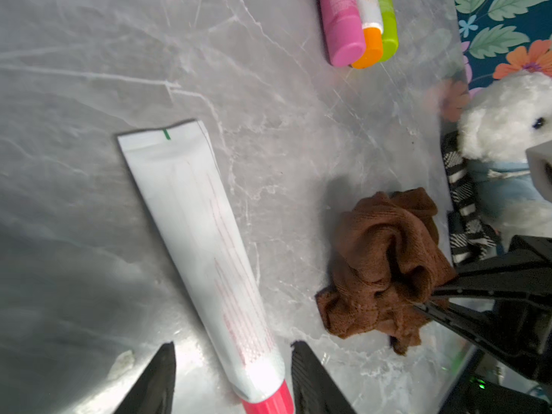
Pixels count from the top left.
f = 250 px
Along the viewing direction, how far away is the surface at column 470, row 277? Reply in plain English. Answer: Looking through the camera, the surface at column 470, row 277 is about 7.4 inches away.
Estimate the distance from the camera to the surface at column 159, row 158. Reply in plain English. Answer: The estimated depth of the surface at column 159, row 158 from the camera is 5.0 inches.
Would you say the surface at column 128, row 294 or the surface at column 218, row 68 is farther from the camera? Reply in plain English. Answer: Comparing how far the surface at column 128, row 294 and the surface at column 218, row 68 are from the camera, the farther is the surface at column 218, row 68.
